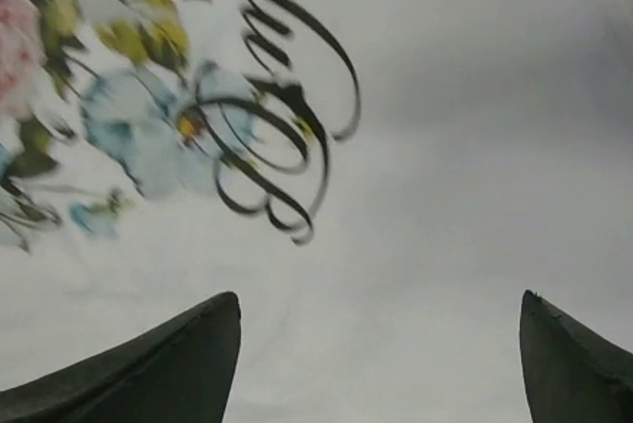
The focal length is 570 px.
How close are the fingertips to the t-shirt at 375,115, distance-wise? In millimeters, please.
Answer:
85
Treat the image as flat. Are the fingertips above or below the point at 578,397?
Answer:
above
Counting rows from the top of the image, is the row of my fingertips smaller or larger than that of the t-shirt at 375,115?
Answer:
larger
